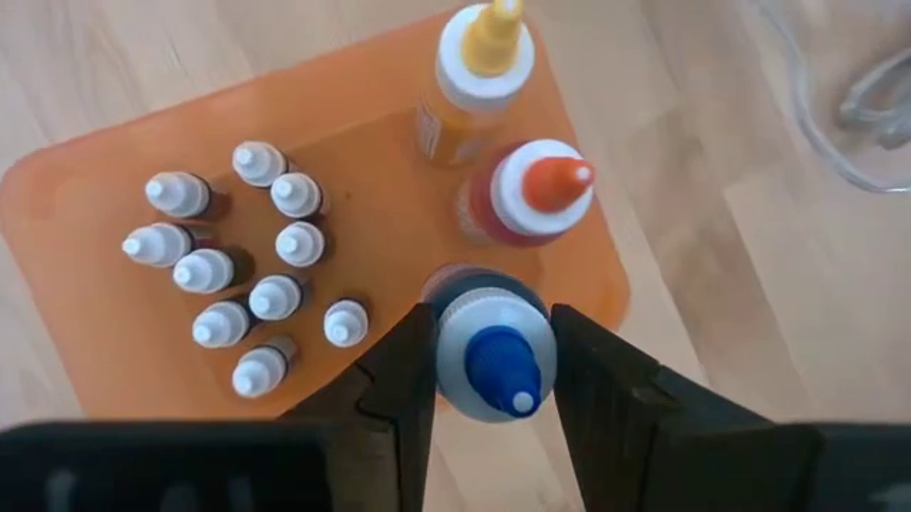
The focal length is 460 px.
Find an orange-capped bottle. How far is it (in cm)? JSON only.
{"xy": [538, 192], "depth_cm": 12.1}
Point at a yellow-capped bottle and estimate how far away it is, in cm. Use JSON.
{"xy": [481, 53], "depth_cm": 11.9}
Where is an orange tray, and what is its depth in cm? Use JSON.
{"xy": [86, 185], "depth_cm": 20.6}
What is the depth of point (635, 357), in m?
0.078
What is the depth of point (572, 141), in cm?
22.9
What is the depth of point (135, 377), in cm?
21.1
